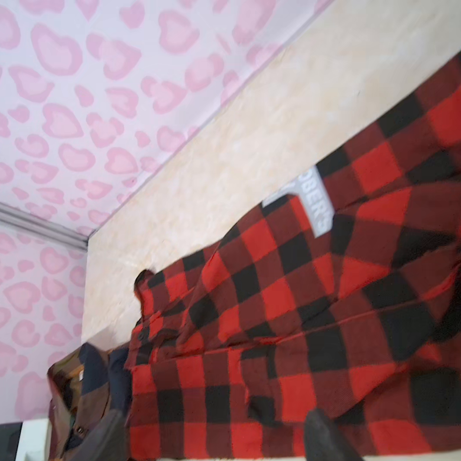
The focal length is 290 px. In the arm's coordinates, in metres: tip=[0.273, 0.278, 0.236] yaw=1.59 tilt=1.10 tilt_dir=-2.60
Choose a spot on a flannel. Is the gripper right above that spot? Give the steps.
Flannel: at (440, 321)
Where the gripper would land: (387, 409)
Gap right in the picture ≈ 0.050 m
Gap up in the picture ≈ 0.055 m
Picture right, in the arm's axes = (cos(yaw), sin(yaw)) = (cos(1.59), sin(1.59)) = (-0.019, 1.000)
Picture up, in the arm's axes = (-sin(yaw), cos(yaw)) = (-1.000, -0.019)
Move = gap right * picture right + gap up * picture up = 0.050 * (-0.019, 1.000) + 0.055 * (-1.000, -0.019) = (-0.056, 0.049) m
Target = tip + move = (0.273, 0.278) + (-0.056, 0.049) = (0.217, 0.327) m
Length of the move = sqrt((-0.056)^2 + 0.049^2) = 0.074 m
Lined up (within 0.02 m)? 0.074 >= 0.02, so no
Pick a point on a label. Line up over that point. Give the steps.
Label: at (307, 186)
Where the gripper would land: (387, 409)
Gap right in the picture ≈ -0.034 m
Gap up in the picture ≈ 0.216 m
Picture right, in the arm's axes = (cos(yaw), sin(yaw)) = (cos(1.59), sin(1.59)) = (-0.019, 1.000)
Picture up, in the arm's axes = (-sin(yaw), cos(yaw)) = (-1.000, -0.019)
Move = gap right * picture right + gap up * picture up = -0.034 * (-0.019, 1.000) + 0.216 * (-1.000, -0.019) = (-0.215, -0.038) m
Target = tip + move = (0.273, 0.278) + (-0.215, -0.038) = (0.058, 0.240) m
Length of the move = sqrt((-0.215)^2 + (-0.038)^2) = 0.218 m
Lined up before the move (within 0.02 m)? 0.218 >= 0.02, so no
